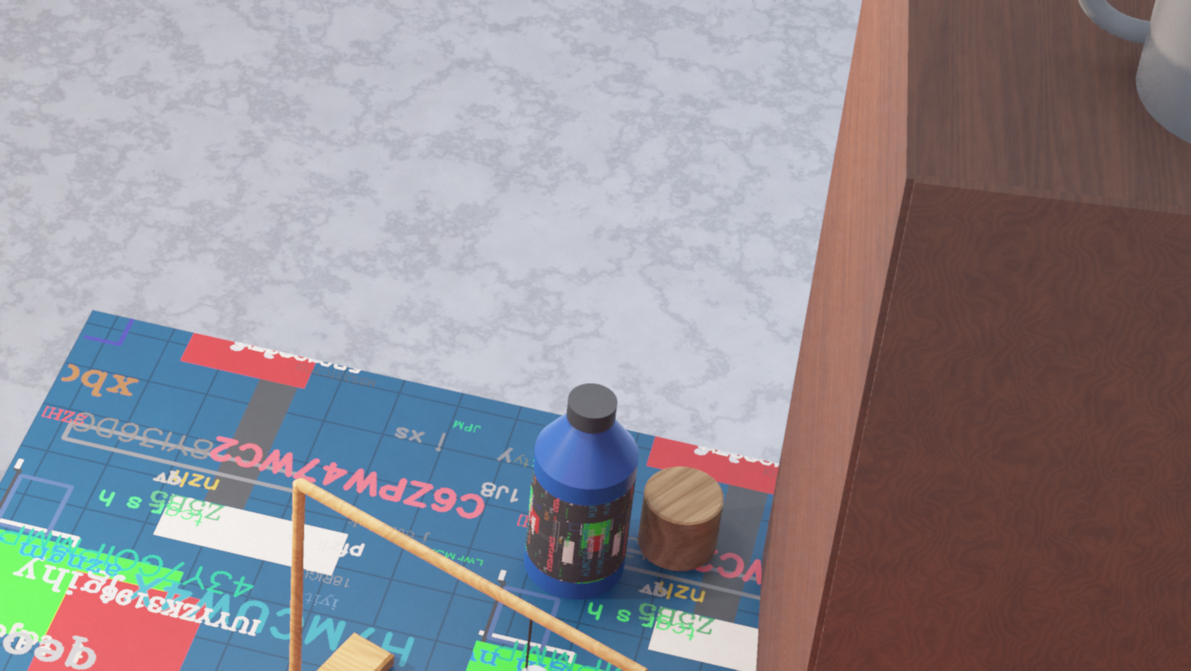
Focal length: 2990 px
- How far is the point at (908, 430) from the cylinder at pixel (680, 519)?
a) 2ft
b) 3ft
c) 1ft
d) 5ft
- a)
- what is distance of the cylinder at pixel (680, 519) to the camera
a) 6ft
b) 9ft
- a)
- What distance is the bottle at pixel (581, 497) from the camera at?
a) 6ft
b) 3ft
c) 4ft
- a)
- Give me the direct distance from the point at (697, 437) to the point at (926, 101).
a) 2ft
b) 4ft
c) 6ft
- c)
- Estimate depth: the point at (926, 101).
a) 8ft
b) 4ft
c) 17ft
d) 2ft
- b)
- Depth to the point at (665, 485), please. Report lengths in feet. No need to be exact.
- 6ft.
